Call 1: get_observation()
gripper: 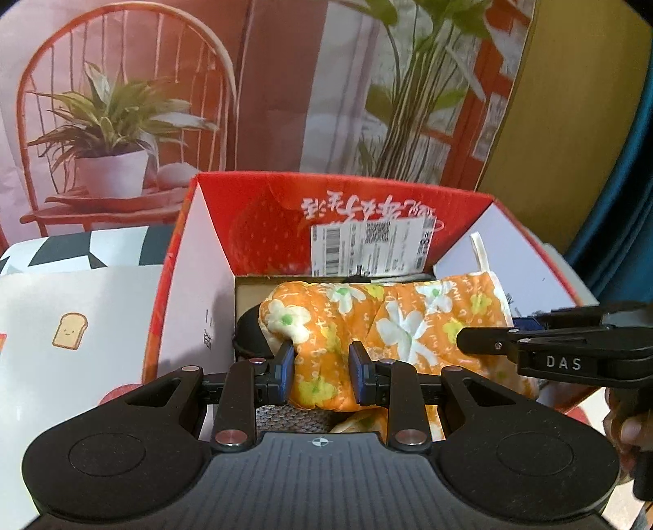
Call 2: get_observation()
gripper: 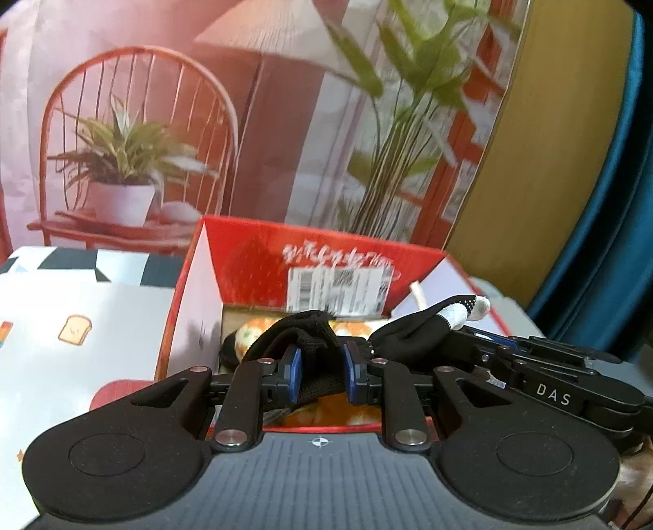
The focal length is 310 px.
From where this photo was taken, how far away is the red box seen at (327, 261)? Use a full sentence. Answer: In this image, the depth of the red box seen at (327, 261) is roughly 0.346 meters.
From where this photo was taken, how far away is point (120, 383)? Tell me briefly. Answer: Point (120, 383) appears at a camera distance of 0.241 meters.
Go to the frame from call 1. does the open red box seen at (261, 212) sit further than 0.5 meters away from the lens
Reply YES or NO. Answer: NO.
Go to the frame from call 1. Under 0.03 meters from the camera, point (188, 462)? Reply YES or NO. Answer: NO.
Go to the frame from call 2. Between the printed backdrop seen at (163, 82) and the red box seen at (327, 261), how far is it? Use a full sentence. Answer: distance from the red box seen at (327, 261) to the printed backdrop seen at (163, 82) is roughly 0.393 meters
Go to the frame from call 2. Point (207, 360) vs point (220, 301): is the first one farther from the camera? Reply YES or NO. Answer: NO.
